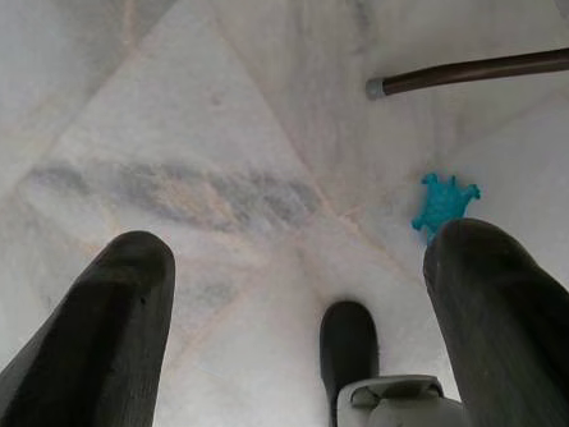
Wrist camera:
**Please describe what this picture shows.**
The picture shows a pale, veined marble-like floor seen from above, with a small turquoise turtle-shaped toy and a brown rod with a grey tip on it, and dark gripper parts in the foreground.

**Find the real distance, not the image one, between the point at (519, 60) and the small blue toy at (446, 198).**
0.173 meters.

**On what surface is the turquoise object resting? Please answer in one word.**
Floor

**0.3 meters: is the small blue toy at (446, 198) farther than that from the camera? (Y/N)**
Y.

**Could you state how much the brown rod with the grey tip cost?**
Its price cannot be determined from the photo.

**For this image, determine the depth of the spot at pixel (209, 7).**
0.697 meters.

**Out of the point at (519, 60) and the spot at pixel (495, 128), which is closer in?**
The point at (519, 60).

